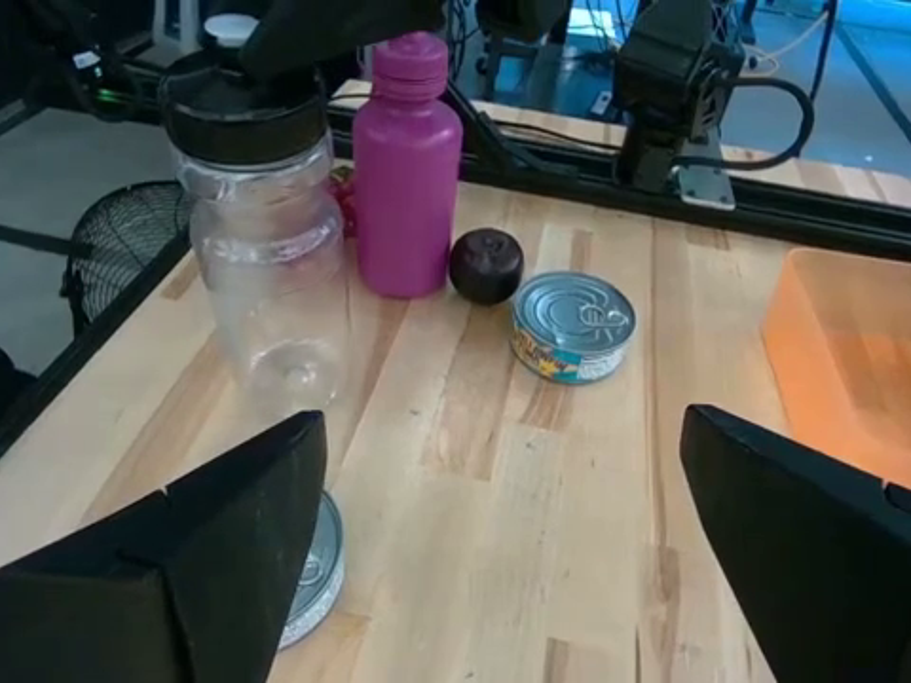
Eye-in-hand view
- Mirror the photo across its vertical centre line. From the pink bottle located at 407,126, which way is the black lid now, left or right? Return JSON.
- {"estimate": "right"}
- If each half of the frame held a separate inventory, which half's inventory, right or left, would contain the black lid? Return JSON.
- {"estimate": "left"}
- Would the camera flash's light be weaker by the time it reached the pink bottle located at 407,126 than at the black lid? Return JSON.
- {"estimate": "yes"}
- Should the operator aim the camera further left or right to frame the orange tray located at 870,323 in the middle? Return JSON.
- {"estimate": "right"}
